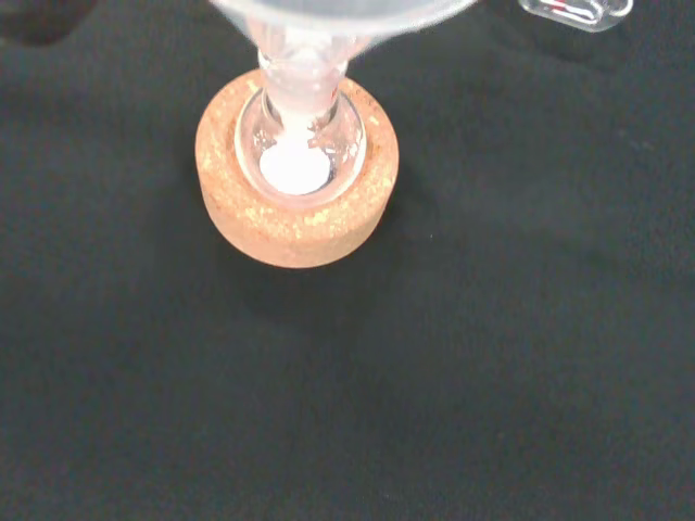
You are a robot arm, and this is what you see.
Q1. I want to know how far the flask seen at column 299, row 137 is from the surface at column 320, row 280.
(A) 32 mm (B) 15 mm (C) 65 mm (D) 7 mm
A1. C

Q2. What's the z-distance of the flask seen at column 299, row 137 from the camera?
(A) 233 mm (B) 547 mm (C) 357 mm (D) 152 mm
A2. A

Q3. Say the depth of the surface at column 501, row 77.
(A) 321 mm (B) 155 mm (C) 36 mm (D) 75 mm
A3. A

